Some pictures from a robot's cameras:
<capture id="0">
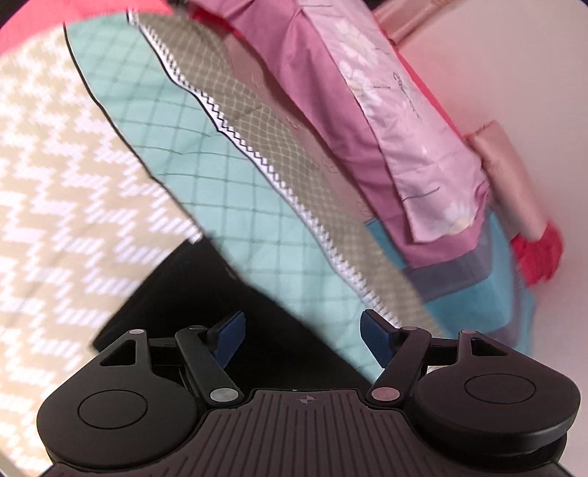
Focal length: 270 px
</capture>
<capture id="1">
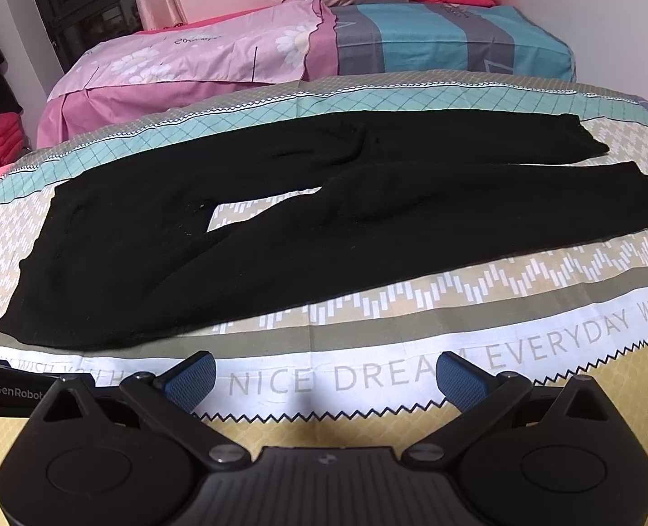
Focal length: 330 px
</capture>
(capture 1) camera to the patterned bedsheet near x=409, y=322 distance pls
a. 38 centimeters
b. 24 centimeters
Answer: b.
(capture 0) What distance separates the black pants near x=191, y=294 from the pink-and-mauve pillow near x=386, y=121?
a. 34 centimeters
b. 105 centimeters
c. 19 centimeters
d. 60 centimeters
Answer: d.
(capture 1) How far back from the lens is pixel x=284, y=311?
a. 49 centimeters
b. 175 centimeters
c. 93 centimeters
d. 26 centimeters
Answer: d.
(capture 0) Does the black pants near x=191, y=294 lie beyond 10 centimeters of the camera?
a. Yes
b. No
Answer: a.
